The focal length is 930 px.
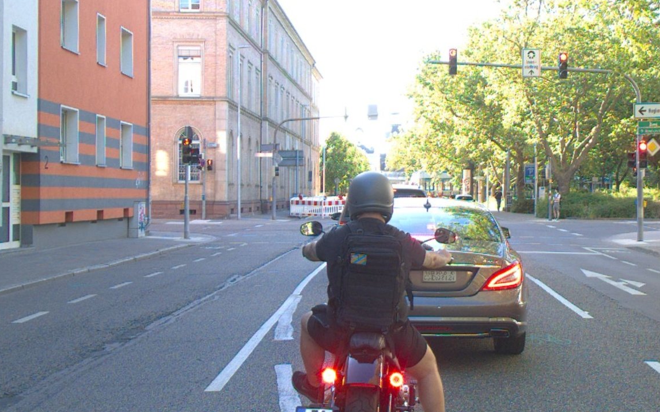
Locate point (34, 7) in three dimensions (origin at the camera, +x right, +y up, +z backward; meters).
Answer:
(-6.80, 4.39, -22.15)

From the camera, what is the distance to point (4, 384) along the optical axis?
800 cm

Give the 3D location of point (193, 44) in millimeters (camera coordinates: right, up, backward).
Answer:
(-7009, 7976, -48879)

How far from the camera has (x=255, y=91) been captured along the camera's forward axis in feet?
192

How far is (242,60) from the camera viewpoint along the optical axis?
5387 centimetres

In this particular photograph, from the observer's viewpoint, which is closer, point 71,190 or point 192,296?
point 192,296

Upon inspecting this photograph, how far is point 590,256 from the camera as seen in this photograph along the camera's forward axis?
22.6 meters

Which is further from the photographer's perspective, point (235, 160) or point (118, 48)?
point (235, 160)

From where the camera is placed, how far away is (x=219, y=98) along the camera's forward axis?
48.6 metres

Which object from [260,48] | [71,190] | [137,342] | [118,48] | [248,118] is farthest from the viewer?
[260,48]

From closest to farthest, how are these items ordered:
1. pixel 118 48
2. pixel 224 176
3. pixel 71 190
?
1. pixel 71 190
2. pixel 118 48
3. pixel 224 176

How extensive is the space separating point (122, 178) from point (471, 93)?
44.5 m

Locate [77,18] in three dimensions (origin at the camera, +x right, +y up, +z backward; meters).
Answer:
(-6.60, 4.72, -25.10)

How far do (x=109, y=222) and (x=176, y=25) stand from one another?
892 inches

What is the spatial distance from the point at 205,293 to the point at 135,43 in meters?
17.2

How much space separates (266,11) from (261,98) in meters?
5.44

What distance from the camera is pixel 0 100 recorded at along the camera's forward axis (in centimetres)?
2032

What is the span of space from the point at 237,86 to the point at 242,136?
3298mm

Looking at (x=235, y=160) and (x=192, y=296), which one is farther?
(x=235, y=160)

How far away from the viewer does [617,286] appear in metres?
15.3

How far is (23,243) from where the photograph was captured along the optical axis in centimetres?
2266

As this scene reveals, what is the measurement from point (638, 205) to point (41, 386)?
1795 inches

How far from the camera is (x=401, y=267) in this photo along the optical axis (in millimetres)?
4725
